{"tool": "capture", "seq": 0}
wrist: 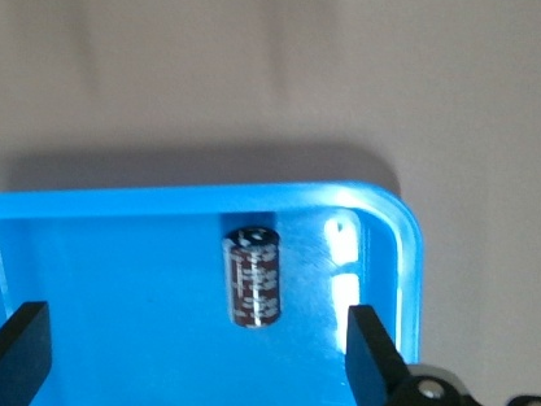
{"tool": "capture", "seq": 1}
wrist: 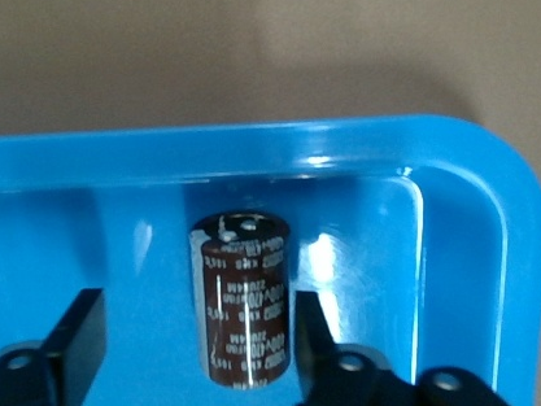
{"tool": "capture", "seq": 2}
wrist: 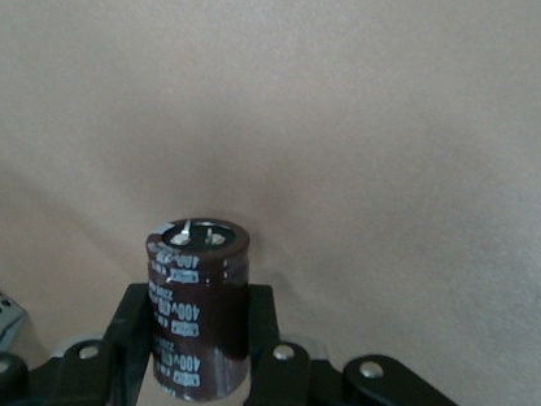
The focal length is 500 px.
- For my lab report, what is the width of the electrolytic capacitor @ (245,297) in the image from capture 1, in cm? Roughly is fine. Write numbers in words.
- Three centimetres.
